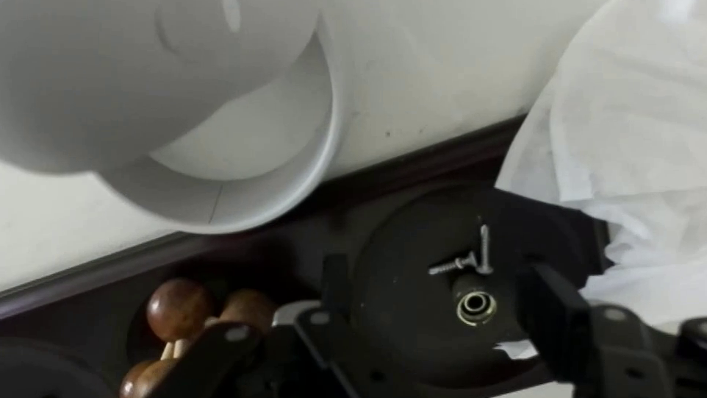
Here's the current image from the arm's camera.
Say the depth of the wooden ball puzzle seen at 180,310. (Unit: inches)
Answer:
7.2 inches.
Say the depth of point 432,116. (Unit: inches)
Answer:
7.5 inches.
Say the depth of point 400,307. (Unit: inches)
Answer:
8.3 inches.
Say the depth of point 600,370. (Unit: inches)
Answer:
3.9 inches.
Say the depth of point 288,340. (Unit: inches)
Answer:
4.7 inches.
